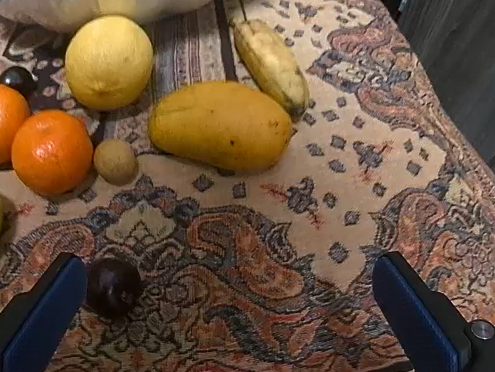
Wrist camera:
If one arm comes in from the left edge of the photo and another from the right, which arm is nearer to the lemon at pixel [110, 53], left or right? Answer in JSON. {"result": "left"}
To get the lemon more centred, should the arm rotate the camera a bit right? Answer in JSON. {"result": "no"}
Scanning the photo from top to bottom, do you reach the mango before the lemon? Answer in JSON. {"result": "no"}
